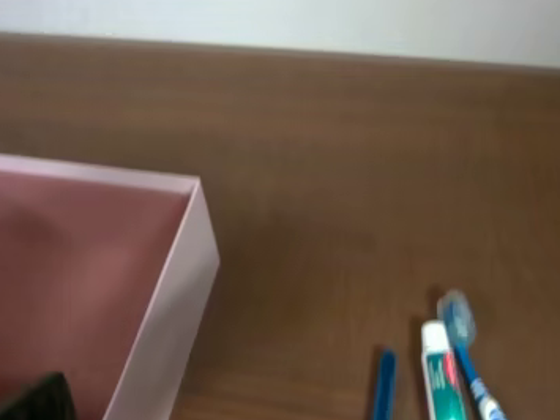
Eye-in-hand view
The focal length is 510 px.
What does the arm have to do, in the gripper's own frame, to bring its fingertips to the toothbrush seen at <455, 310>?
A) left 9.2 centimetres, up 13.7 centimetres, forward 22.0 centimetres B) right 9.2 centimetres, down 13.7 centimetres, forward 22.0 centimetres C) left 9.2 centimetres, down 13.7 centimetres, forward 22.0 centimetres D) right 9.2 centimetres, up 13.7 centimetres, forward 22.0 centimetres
B)
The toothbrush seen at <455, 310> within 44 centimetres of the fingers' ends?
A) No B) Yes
B)
